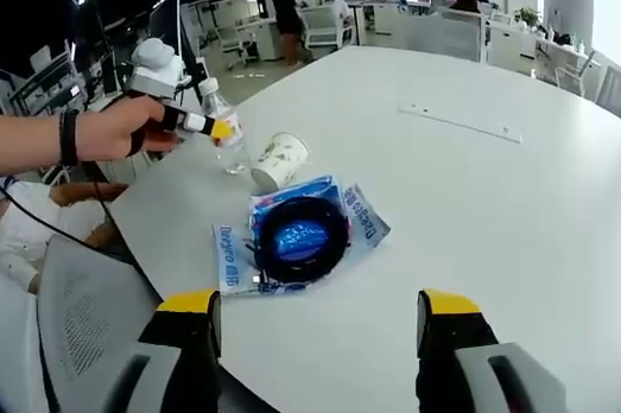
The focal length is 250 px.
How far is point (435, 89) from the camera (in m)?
0.600
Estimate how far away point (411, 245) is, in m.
0.280
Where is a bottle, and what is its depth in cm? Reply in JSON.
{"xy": [230, 150], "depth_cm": 41.2}
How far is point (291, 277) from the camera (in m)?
0.259
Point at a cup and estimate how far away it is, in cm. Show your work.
Location: (285, 153)
Endpoints: (264, 152), (292, 176)
Size in pixels = sqrt((292 - 264)^2 + (176 - 152)^2) = 37 px
True size ≈ 5.6 cm
Depth = focal length * true size / size in pixels = 250 * 5.6 / 37 = 37.8 cm
